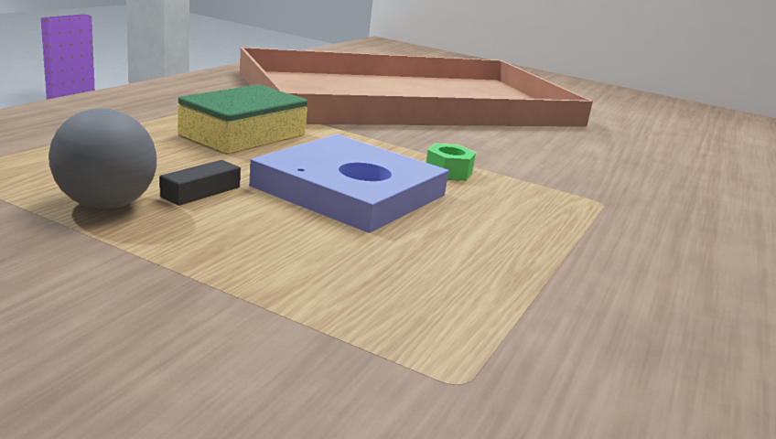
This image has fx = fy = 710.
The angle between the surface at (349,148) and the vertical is 90 deg.
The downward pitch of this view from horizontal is 23 deg.
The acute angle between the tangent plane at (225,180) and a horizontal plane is 90 deg.
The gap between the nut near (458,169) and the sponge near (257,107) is 5 inches.
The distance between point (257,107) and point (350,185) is 6 inches.
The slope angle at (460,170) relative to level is 90 deg.
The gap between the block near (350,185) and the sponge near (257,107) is 2 inches.
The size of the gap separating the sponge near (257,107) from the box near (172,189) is 2 inches.
